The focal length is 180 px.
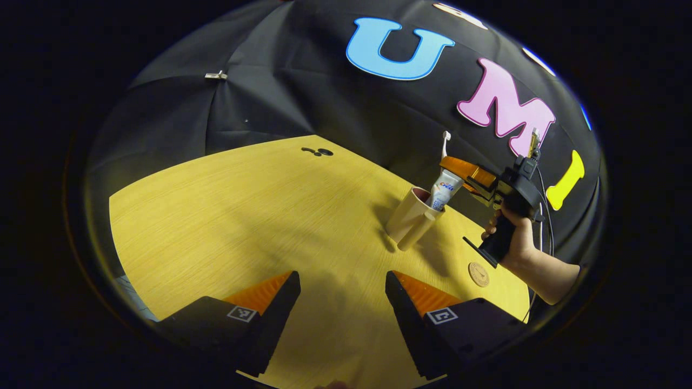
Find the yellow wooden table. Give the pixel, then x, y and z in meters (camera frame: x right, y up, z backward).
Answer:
(259,216), at (-0.132, -0.030, -0.241)

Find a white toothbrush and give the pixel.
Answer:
[445, 138]

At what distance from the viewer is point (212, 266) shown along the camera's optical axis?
145mm

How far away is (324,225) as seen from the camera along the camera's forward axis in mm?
279

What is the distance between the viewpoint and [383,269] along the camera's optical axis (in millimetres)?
240

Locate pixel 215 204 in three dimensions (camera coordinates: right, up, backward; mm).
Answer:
(-208, -10, -219)

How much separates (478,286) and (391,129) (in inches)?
22.16

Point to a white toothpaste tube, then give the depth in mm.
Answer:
(443, 192), 251 mm

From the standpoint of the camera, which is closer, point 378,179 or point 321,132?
point 378,179

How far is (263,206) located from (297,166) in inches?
7.01

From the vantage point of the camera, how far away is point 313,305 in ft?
0.524

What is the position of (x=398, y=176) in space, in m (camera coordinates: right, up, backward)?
(0.188, 0.093, -0.596)

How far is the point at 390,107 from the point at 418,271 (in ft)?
1.694

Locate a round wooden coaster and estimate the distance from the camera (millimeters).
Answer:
[478, 274], 282 millimeters

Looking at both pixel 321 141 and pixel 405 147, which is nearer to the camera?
pixel 405 147

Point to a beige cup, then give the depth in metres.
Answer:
(409, 219), 0.280 metres

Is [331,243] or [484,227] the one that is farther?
[484,227]

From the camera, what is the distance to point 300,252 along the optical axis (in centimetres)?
21.9

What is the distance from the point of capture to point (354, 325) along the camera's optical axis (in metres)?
0.151

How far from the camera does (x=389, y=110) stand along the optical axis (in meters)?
0.472

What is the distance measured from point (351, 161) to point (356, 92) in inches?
10.92

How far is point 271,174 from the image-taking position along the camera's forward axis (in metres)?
0.339
